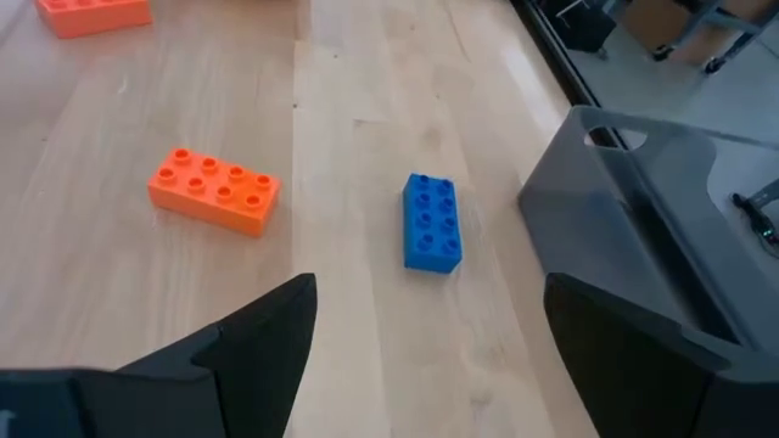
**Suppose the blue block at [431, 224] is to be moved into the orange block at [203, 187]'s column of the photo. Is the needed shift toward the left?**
yes

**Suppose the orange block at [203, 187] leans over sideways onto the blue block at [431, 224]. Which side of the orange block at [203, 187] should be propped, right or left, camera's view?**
right

